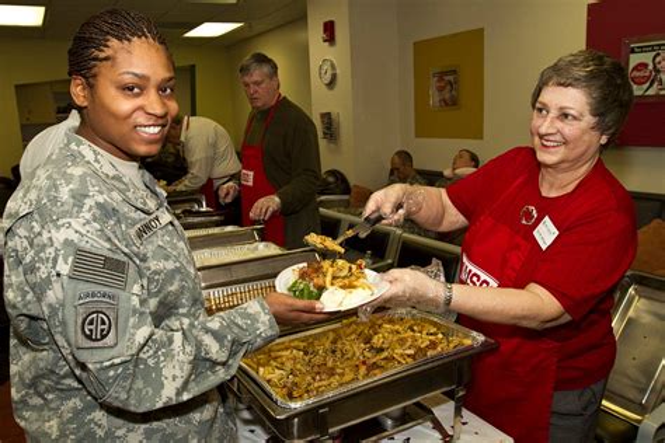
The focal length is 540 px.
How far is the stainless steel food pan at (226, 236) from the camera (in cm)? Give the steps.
Opposite edges: (187, 240), (257, 231)
Physical size ≈ 29.2 cm
Size in the image = √((257 − 187)² + (240 − 231)²) = 71 px
Distance = focal length × physical size ÷ size in the image = 540 × 29.2 ÷ 71 = 222.1 cm
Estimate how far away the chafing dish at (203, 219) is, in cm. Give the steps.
Opposite edges: (178, 219), (224, 216)
Physical size ≈ 23.3 cm
Size in the image = √((224 − 178)² + (219 − 216)²) = 46 px
Distance = focal length × physical size ÷ size in the image = 540 × 23.3 ÷ 46 = 273.5 cm
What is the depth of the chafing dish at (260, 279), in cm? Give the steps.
Opposite edges: (201, 280), (314, 258)
Physical size ≈ 37.0 cm
Size in the image = √((314 − 201)² + (280 − 258)²) = 115 px
Distance = focal length × physical size ÷ size in the image = 540 × 37.0 ÷ 115 = 173.7 cm
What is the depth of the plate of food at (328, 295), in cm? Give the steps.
Opposite edges: (274, 281), (386, 291)
Physical size ≈ 26.2 cm
Size in the image = √((386 − 274)² + (291 − 281)²) = 112 px
Distance = focal length × physical size ÷ size in the image = 540 × 26.2 ÷ 112 = 126.3 cm
